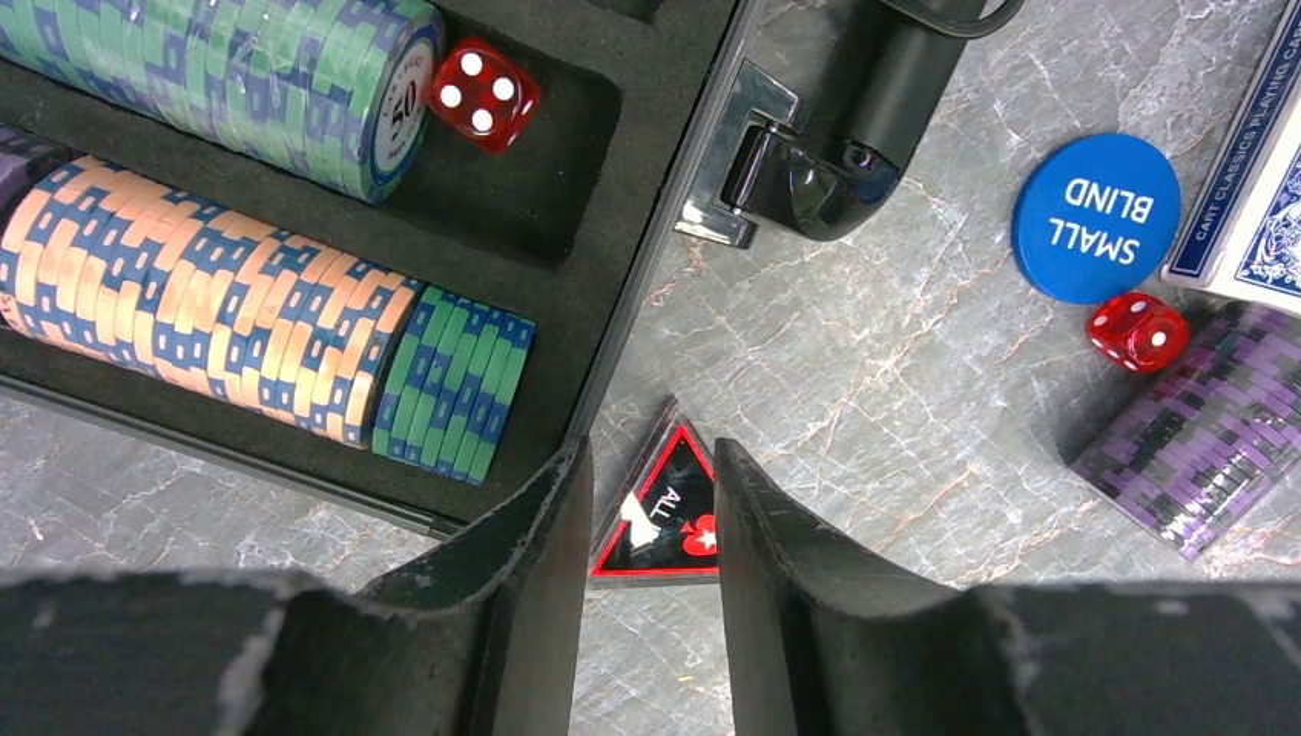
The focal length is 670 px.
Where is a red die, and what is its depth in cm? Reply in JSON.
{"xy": [482, 95], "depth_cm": 13.4}
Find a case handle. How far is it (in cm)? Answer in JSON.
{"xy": [861, 123], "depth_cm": 16.2}
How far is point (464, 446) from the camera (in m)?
0.134
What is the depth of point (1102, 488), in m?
0.190
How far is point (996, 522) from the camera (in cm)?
22.1
